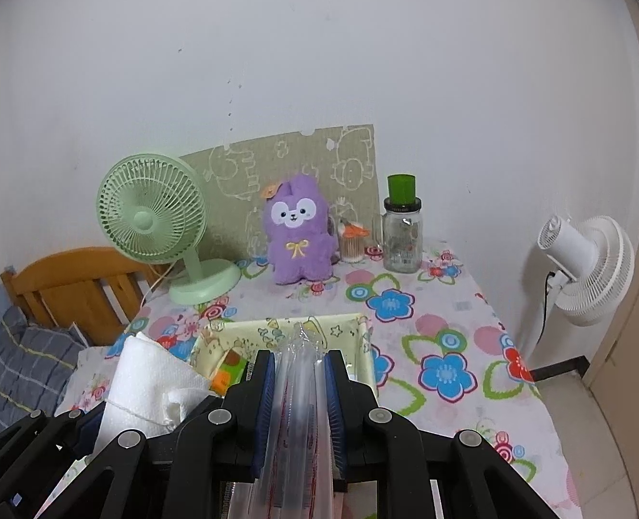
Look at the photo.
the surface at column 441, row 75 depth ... 0.518 meters
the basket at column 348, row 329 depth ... 0.330 meters
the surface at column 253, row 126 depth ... 0.584 meters
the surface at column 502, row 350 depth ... 0.357 meters
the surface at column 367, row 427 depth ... 0.072 meters
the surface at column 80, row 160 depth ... 0.586 meters
